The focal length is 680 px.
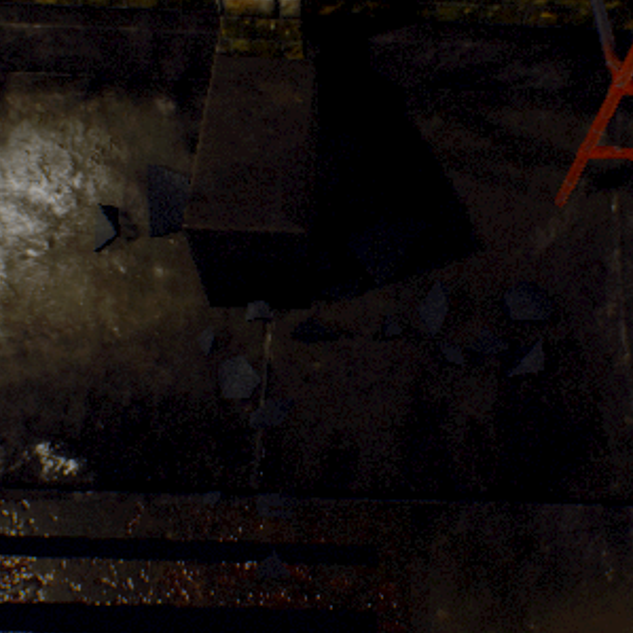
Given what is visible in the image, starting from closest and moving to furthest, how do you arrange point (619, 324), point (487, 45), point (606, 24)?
1. point (606, 24)
2. point (487, 45)
3. point (619, 324)

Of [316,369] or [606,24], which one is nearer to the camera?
[606,24]

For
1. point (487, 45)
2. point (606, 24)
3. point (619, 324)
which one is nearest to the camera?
point (606, 24)

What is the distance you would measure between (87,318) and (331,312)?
0.84 meters

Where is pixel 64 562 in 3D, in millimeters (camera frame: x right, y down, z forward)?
(-752, 715, 2267)

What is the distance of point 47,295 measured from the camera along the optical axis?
96.5 inches

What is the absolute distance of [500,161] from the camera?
239 centimetres

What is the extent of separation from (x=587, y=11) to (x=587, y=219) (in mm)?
739

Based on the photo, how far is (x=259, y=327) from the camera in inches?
94.4

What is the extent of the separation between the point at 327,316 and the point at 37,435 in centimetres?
100

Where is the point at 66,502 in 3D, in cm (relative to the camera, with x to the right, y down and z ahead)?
(-77, 56, 232)

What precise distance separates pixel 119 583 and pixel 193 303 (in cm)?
87

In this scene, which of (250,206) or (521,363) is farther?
(521,363)

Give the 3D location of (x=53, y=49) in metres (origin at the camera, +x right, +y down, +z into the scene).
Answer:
(-0.93, -0.96, 2.36)

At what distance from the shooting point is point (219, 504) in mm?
2298

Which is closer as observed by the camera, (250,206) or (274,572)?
(250,206)

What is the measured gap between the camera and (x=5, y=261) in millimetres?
2484

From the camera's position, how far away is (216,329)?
7.88ft

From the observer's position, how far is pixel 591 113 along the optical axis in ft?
7.74

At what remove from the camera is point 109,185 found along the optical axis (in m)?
2.47

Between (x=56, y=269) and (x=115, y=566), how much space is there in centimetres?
99

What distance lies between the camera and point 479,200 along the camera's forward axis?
2416 millimetres

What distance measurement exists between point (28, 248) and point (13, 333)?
30 cm
